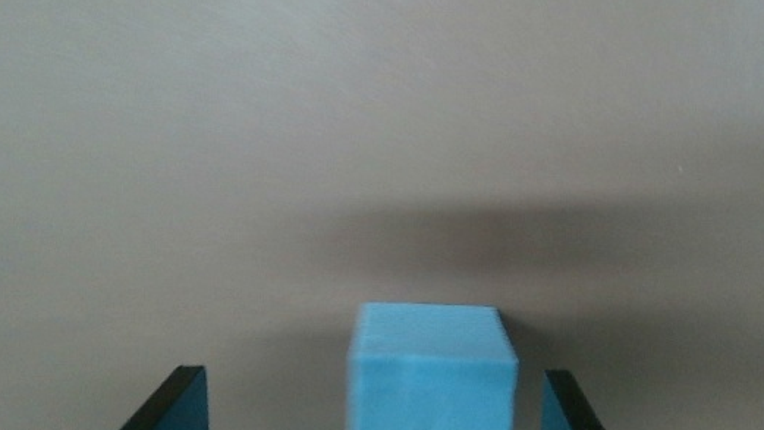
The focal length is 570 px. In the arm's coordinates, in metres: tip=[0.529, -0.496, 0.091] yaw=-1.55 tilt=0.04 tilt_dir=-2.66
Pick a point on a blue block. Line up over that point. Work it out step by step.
Blue block: at (427, 417)
Spot straight below the gripper: (378, 359)
Offset right in the image ≈ 0.015 m
Offset up in the image ≈ -0.018 m
Image right, in the arm's axes = (cos(yaw), sin(yaw)) = (cos(-1.55), sin(-1.55)) = (0.021, -1.000)
Image up, in the arm's axes = (-sin(yaw), cos(yaw)) = (1.000, 0.021)
Move = offset right · image right + offset up · image up = 0.015 · (0.021, -1.000) + (-0.018) · (1.000, 0.021) = (-0.018, -0.015) m
New position = tip + move = (0.529, -0.496) + (-0.018, -0.015) = (0.511, -0.511) m
Distance to move = √((-0.018)² + (-0.015)²) = 0.023 m
Lined up before the move (within 0.02 m)? 0.023 ≥ 0.02, so no
